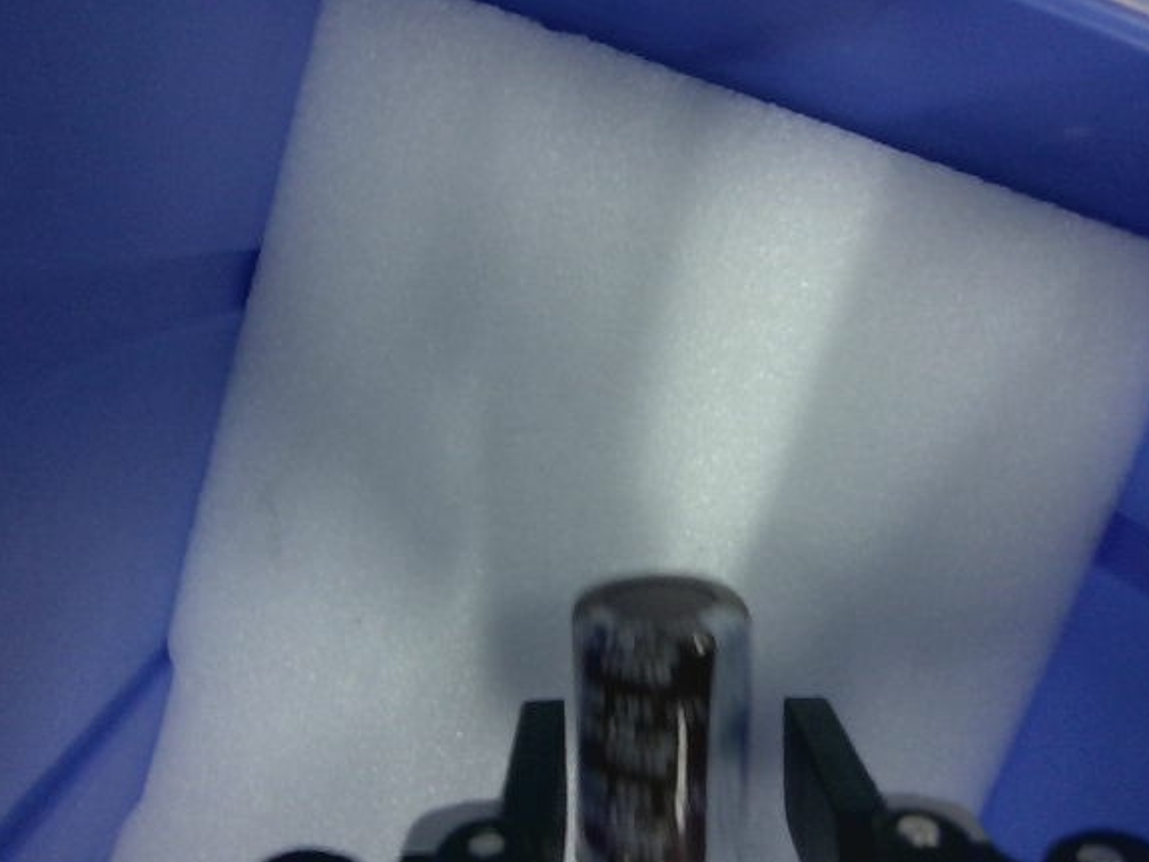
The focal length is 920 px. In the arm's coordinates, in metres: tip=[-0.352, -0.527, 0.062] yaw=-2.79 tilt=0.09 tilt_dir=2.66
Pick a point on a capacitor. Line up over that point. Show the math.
Capacitor: pixel (661, 641)
Going straight down, the gripper lands at: (674, 753)
Gap right in the image ≈ -0.003 m
Gap up in the image ≈ 0.023 m
Image right, in the arm's axes = (cos(yaw), sin(yaw)) = (cos(-2.79), sin(-2.79)) = (-0.939, -0.344)
Image up, in the arm's axes = (-sin(yaw), cos(yaw)) = (0.344, -0.939)
Move = gap right * image right + gap up * image up = -0.003 * (-0.939, -0.344) + 0.023 * (0.344, -0.939) = (0.011, -0.021) m
New position = tip + move = (-0.352, -0.527) + (0.011, -0.021) = (-0.341, -0.548) m
Length of the move = sqrt(0.011^2 + (-0.021)^2) = 0.024 m
Already lined up (within 0.02 m)? 0.024 >= 0.02, so no
